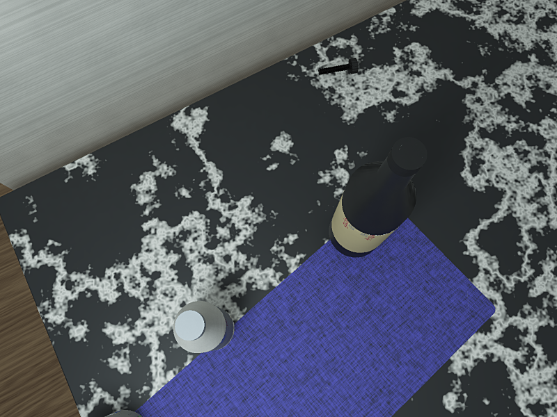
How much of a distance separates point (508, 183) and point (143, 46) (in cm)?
57.6

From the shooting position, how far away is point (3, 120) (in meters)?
0.66

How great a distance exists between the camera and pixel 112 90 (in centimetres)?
71.6

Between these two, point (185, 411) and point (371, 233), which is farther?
point (185, 411)

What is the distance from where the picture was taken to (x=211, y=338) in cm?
50.7

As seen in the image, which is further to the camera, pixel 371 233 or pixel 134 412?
pixel 134 412

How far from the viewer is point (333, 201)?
694 millimetres

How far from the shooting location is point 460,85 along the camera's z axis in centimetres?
74.6

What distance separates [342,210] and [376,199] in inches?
3.18

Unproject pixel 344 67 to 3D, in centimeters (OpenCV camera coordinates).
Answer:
(10.5, -22.5, 73.9)

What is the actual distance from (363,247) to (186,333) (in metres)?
0.25

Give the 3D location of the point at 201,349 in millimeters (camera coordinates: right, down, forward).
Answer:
(-85, 156, 513)

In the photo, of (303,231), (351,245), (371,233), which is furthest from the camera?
(303,231)

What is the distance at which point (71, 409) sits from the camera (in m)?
1.38

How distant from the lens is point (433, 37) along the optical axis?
770mm

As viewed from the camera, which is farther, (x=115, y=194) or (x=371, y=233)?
(x=115, y=194)

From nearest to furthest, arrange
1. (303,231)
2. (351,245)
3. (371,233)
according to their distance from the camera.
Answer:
1. (371,233)
2. (351,245)
3. (303,231)

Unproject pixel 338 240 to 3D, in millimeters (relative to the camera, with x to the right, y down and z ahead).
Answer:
(82, 44, 629)

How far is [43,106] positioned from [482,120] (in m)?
0.66

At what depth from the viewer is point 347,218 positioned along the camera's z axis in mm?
530

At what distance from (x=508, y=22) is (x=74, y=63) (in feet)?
2.25

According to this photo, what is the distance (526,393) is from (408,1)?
633 millimetres

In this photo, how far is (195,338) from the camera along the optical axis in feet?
1.54
